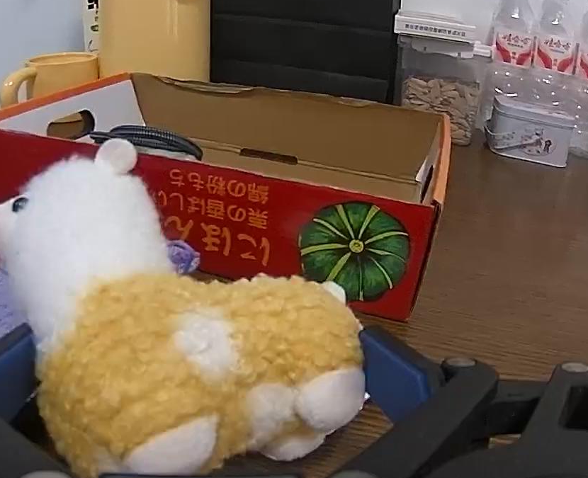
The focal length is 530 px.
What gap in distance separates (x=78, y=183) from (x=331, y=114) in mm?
365

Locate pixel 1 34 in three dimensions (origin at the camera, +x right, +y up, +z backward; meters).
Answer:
(-0.591, 0.424, -0.904)

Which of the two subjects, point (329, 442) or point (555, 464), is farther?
point (329, 442)

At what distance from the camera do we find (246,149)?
20.37 inches

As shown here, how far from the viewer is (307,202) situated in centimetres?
27.0

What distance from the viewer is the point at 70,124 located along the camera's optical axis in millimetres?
435

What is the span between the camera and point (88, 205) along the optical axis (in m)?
0.13

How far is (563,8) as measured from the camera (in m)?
0.61

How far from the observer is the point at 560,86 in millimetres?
628

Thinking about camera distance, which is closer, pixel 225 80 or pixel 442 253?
pixel 442 253

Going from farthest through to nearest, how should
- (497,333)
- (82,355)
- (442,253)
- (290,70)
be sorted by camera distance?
1. (290,70)
2. (442,253)
3. (497,333)
4. (82,355)

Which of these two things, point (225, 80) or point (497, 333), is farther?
point (225, 80)

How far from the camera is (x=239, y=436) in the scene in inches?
4.25

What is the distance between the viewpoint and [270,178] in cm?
27.1

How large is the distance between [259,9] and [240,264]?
0.47 metres

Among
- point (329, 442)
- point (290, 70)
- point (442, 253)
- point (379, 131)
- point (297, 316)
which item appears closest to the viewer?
point (297, 316)

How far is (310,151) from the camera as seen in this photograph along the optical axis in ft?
1.64

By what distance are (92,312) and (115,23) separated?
545 mm

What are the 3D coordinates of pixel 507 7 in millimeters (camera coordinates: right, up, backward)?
(309, 310, -640)

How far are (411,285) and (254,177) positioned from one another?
0.10 m

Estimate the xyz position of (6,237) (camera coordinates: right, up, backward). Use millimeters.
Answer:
(-82, 0, -135)

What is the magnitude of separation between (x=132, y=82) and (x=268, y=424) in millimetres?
484

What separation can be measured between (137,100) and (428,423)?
519 millimetres
